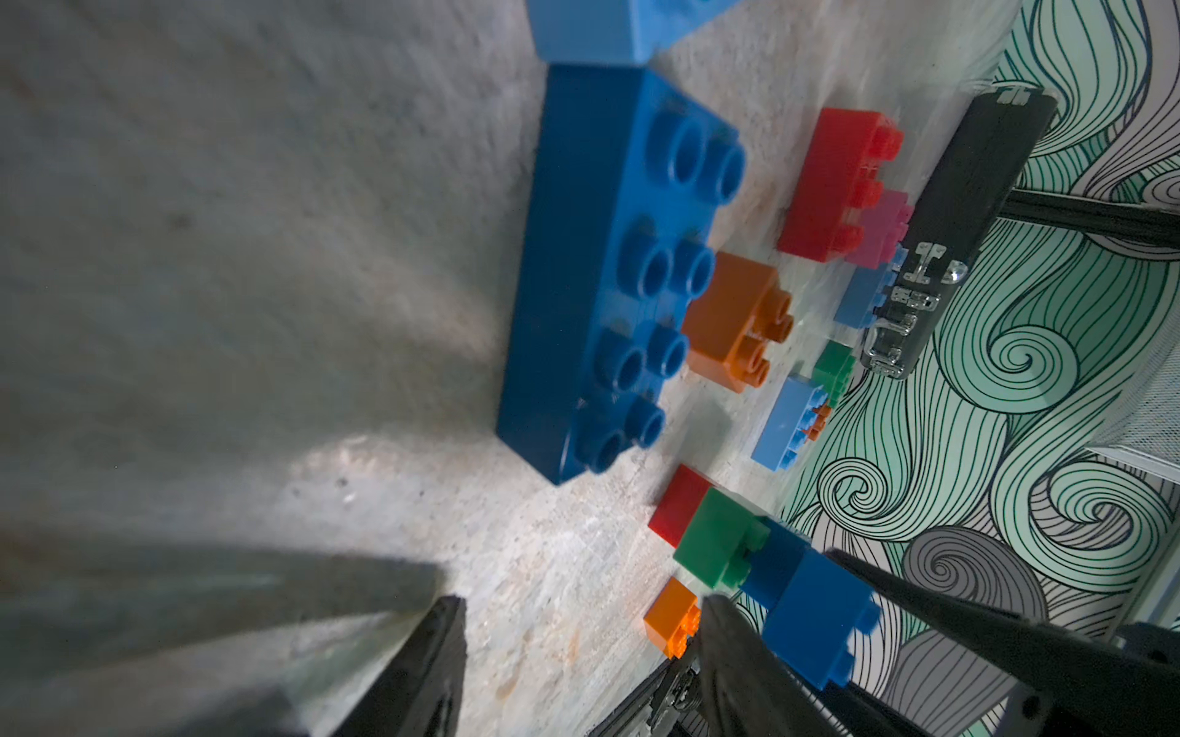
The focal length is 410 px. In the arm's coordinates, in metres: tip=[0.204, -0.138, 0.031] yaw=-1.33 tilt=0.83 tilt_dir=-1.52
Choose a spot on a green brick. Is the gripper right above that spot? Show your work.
Green brick: pixel (727, 533)
Where the gripper would land: (510, 538)
Error right in the picture ≈ 0.075 m
Error up in the picture ≈ -0.045 m
Picture right, in the arm's axes = (cos(yaw), sin(yaw)) = (cos(-1.33), sin(-1.33)) = (0.238, -0.971)
Picture up, in the arm's axes = (-sin(yaw), cos(yaw)) = (0.971, 0.238)
Move = error right × picture right + error up × picture up = 0.075 × (0.238, -0.971) + (-0.045) × (0.971, 0.238) = (-0.026, -0.084) m
New position = tip + move = (0.204, -0.138) + (-0.026, -0.084) = (0.178, -0.222) m
Length of the move = √((-0.026)² + (-0.084)²) = 0.088 m
Lined up (within 0.02 m)? 0.088 ≥ 0.02, so no
